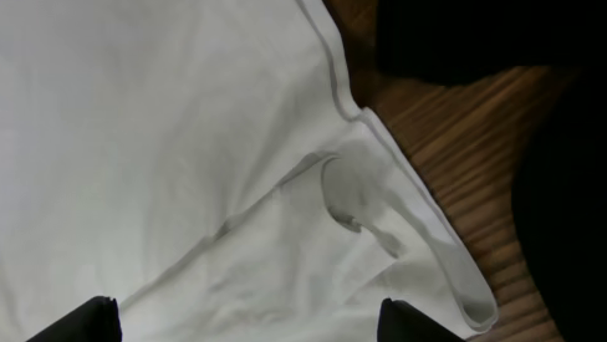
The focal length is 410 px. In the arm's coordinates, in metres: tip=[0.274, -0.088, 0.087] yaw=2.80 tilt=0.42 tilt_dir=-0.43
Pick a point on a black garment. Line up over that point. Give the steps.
Black garment: pixel (580, 188)
Going straight down, the gripper lands at: (342, 169)
Error right in the image ~ 0.082 m
Error up in the image ~ 0.010 m, ignoring height (the point only appears below the landing spot because of the viewpoint)
Image right, in the arm's axes = (cos(yaw), sin(yaw)) = (cos(2.80), sin(2.80)) = (-0.942, 0.335)
Image up, in the arm's axes = (-sin(yaw), cos(yaw)) = (-0.335, -0.942)
Move = error right * image right + error up * image up = 0.082 * (-0.942, 0.335) + 0.010 * (-0.335, -0.942) = (-0.081, 0.018) m
Goal = tip + move = (0.274, -0.088) + (-0.081, 0.018) = (0.193, -0.070) m
Distance to move = sqrt((-0.081)**2 + 0.018**2) = 0.083 m
Lined up before moving (within 0.02 m)? 0.083 >= 0.02, so no
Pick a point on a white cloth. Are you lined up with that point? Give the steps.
White cloth: pixel (116, 120)
Going straight down, the gripper lands at: (342, 169)
Error right in the image ~ -0.127 m
Error up in the image ~ 0.008 m
Image right, in the arm's axes = (cos(yaw), sin(yaw)) = (cos(2.80), sin(2.80)) = (-0.942, 0.335)
Image up, in the arm's axes = (-sin(yaw), cos(yaw)) = (-0.335, -0.942)
Move = error right * image right + error up * image up = -0.127 * (-0.942, 0.335) + 0.008 * (-0.335, -0.942) = (0.117, -0.050) m
Goal = tip + move = (0.274, -0.088) + (0.117, -0.050) = (0.391, -0.138) m
Distance to move = sqrt(0.117**2 + (-0.050)**2) = 0.127 m
Lined up (within 0.02 m)? 0.127 >= 0.02, so no
